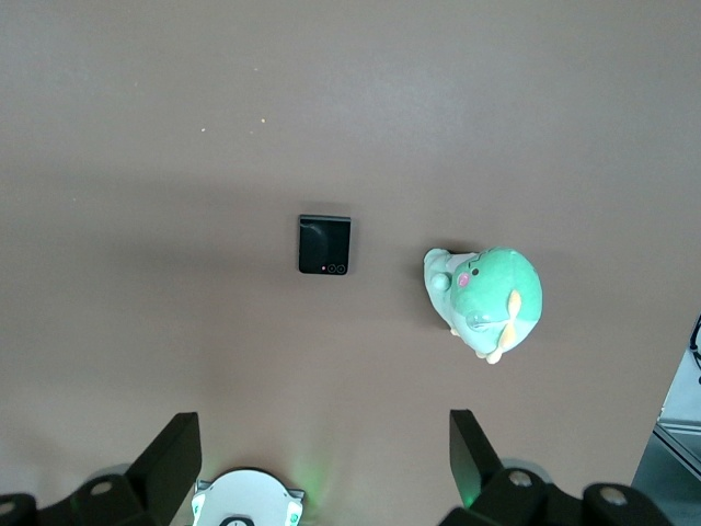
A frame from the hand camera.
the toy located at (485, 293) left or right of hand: right
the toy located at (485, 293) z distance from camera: 0.46 m
